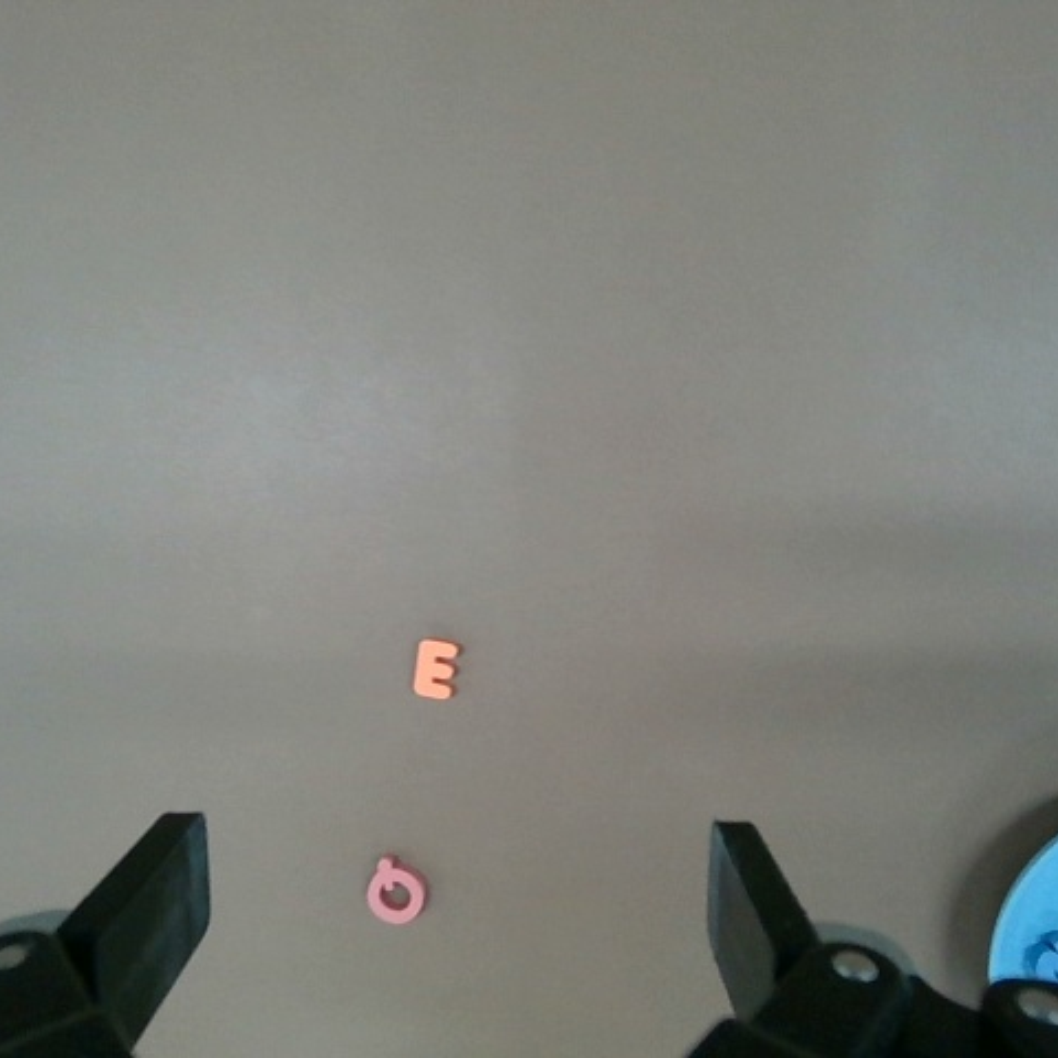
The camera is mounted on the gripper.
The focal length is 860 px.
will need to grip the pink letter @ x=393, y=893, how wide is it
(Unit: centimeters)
3.5

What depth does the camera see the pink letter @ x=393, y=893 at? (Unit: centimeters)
49.1

